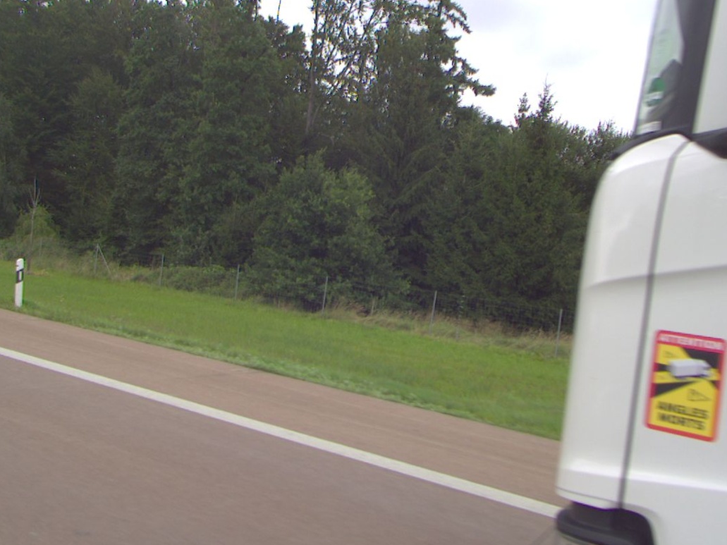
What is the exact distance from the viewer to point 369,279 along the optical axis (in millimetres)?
37393

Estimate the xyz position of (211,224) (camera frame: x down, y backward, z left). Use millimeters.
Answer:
(-3100, -46319, 10180)

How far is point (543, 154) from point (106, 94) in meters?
42.9

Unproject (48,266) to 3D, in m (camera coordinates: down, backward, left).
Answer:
(-0.30, -39.78, 18.17)

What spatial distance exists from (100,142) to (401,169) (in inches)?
1250

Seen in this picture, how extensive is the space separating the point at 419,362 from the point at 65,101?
55.2m

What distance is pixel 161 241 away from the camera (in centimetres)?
5404

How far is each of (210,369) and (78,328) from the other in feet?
12.7

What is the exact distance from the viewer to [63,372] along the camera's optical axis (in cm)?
787

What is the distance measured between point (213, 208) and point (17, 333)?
3610cm

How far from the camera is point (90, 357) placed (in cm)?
915

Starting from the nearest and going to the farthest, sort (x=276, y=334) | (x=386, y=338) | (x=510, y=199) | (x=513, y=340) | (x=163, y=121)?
(x=276, y=334)
(x=386, y=338)
(x=513, y=340)
(x=510, y=199)
(x=163, y=121)

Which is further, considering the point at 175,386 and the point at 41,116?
the point at 41,116

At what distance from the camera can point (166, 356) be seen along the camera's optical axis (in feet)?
33.6

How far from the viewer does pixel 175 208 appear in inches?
1948

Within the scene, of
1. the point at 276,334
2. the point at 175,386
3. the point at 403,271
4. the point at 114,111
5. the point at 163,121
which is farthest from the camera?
the point at 114,111

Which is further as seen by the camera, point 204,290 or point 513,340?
point 204,290

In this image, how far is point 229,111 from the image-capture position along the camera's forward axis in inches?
1808

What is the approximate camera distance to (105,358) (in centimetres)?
923

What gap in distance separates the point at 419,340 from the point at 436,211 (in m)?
20.8

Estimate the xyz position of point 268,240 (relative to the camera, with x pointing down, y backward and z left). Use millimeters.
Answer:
(-1736, -39577, 5388)

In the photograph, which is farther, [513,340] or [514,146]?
[514,146]

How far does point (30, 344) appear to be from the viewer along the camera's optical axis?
9.62 metres
